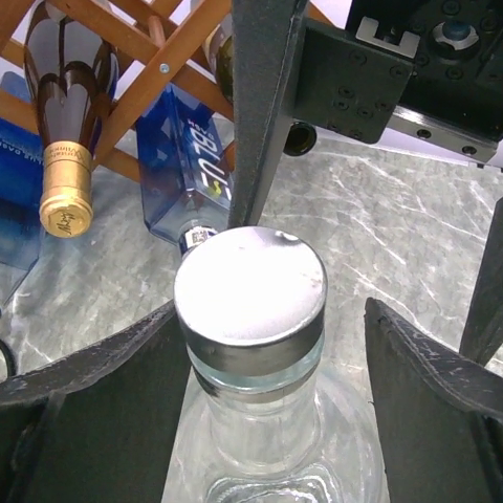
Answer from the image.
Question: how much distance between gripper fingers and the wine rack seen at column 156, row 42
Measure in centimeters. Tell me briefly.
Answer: roughly 33.0 cm

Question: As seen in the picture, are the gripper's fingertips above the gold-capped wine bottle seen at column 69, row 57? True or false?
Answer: False.

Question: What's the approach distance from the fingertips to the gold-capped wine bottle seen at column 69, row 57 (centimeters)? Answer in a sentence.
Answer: It's 26.8 cm.

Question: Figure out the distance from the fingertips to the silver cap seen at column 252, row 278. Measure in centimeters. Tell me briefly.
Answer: roughly 4.5 cm

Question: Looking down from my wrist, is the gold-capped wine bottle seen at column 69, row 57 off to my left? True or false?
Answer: True.

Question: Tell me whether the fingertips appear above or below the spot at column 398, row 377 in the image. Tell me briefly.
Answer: The fingertips appear above the spot at column 398, row 377 in the image.

